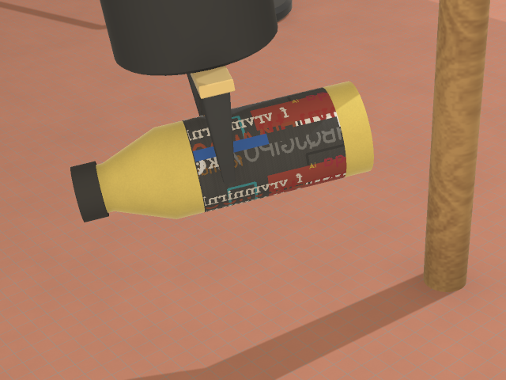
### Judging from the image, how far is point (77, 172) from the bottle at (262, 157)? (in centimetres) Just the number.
10

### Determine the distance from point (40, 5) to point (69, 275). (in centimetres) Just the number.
63

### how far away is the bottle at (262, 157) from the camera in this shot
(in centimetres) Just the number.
46

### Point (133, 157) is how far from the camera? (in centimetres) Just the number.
47

